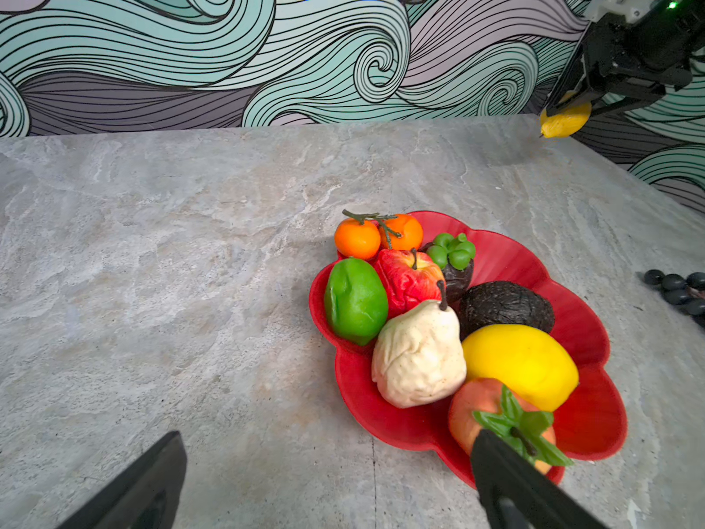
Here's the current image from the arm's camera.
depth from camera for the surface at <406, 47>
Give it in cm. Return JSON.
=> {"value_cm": 59.4}
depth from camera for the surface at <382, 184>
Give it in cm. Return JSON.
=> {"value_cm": 47.7}
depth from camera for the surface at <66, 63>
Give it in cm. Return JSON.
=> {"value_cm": 41.7}
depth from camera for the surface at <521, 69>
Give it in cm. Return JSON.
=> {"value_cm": 71.8}
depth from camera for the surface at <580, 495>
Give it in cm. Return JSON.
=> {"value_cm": 23.4}
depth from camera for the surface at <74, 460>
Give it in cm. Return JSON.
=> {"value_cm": 18.9}
